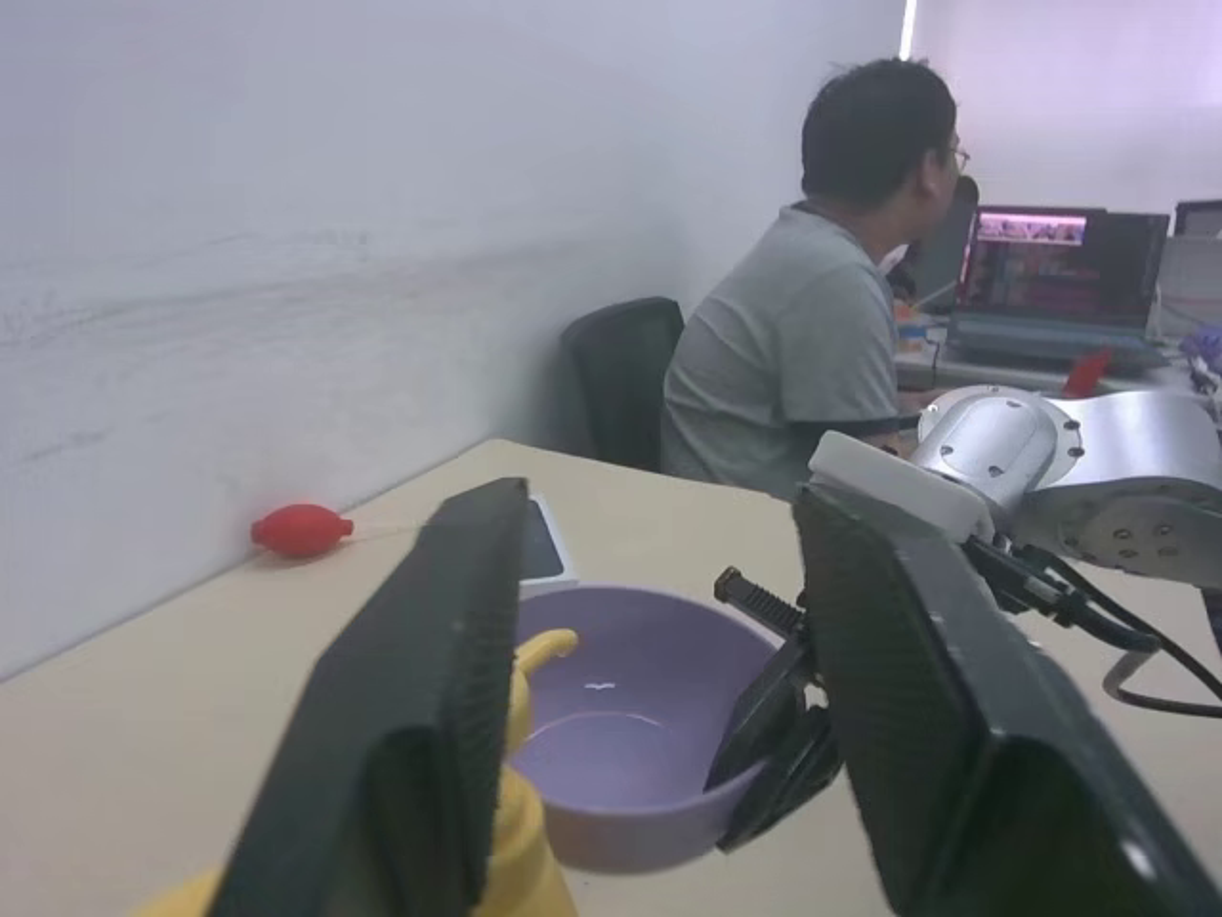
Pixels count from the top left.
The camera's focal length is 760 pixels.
**If this image were mirrored left-to-right, would the red bulb then be to the left or right of the laptop?
Options: right | left**
right

**From the camera's view, would pushing the laptop on its right side make it slide toward the red bulb?
Options: no | yes**
yes

**If depth keying removed only the more distant of the red bulb and the laptop, would the laptop disappear from the picture?
Options: no | yes**
yes

**For which would a laser rangefinder at the camera measure a shorter light flight time: the laptop or the red bulb?
Options: the laptop | the red bulb**
the red bulb

**If a scanner read this picture from top to bottom, which of the red bulb or the laptop would get scanned last?
Options: the red bulb | the laptop**
the red bulb

**Scanning the photo from top to bottom, do you reach the red bulb before the laptop?
Options: no | yes**
no

